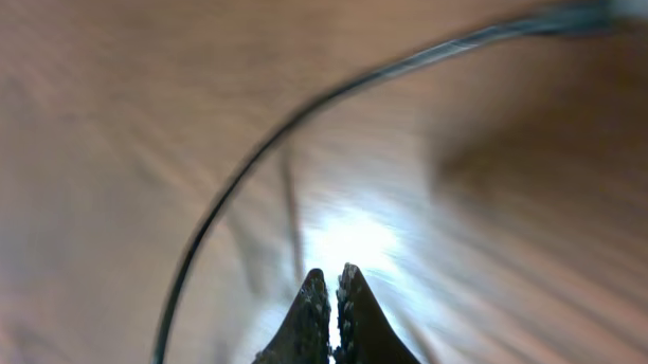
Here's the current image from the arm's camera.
Query: Need depth of the point at (x=339, y=253) from the camera.
(a) 153 millimetres (b) 218 millimetres (c) 107 millimetres
Result: a
Query: Is the point at (x=244, y=179) further back in the scene than the point at (x=362, y=156)?
(a) No (b) Yes
Result: b
Query: distance camera the point at (x=277, y=49)
(a) 233 millimetres (b) 150 millimetres (c) 96 millimetres
Result: b
Query: the depth at the point at (x=506, y=203)?
(a) 212 millimetres (b) 121 millimetres (c) 70 millimetres
Result: b
